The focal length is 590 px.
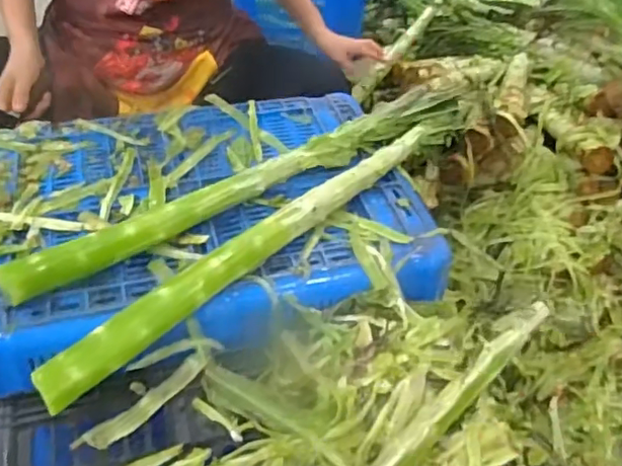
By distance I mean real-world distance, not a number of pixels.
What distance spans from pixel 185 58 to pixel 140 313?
2.050ft

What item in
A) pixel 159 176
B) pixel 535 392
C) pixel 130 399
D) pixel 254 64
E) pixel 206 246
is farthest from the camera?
pixel 254 64

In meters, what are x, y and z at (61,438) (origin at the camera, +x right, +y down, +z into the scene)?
(-0.235, 0.193, 0.557)

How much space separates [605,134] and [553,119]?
122mm

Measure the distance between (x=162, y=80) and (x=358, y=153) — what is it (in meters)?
0.439

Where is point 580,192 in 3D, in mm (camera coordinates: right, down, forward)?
(479, -71, 1050)

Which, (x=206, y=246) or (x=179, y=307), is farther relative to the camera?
(x=206, y=246)

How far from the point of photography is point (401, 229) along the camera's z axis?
737 millimetres

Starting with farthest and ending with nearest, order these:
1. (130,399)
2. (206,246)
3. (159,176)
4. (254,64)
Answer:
1. (254,64)
2. (159,176)
3. (206,246)
4. (130,399)

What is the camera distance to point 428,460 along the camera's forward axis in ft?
1.797

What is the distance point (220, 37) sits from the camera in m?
1.073

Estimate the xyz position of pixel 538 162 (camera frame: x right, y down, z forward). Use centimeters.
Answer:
(40.5, -12.5, 105.4)

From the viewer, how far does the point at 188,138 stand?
834 millimetres

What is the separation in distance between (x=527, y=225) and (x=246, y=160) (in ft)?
1.682

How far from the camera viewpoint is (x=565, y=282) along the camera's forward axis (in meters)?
0.975

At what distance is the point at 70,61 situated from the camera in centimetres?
101.9

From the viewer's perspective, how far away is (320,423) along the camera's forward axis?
566mm

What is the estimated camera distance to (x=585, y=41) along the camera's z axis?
4.249 feet

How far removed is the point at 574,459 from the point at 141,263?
70.4 centimetres

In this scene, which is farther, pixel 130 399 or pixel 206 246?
pixel 206 246

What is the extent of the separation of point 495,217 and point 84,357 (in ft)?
2.485

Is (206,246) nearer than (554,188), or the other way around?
(206,246)

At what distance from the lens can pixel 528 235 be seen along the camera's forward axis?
1.012 meters
